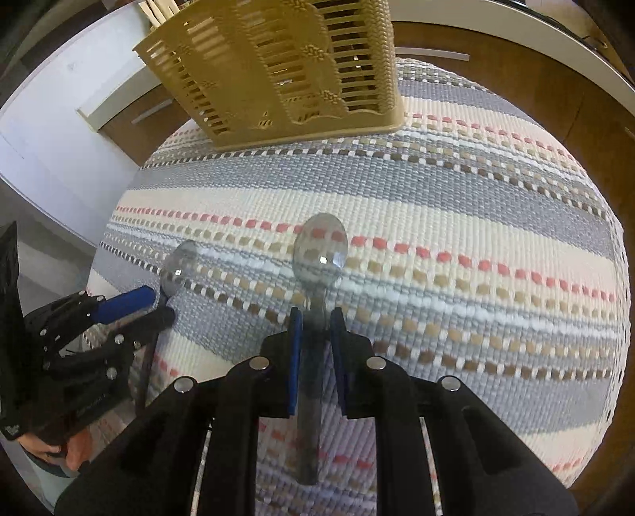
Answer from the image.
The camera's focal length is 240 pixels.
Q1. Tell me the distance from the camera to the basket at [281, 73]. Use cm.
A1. 13.0

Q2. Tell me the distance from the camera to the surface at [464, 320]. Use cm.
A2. 11.1

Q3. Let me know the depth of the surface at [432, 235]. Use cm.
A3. 13.2

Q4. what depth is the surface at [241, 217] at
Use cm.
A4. 17.7

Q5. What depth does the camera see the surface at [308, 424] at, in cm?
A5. 11.1

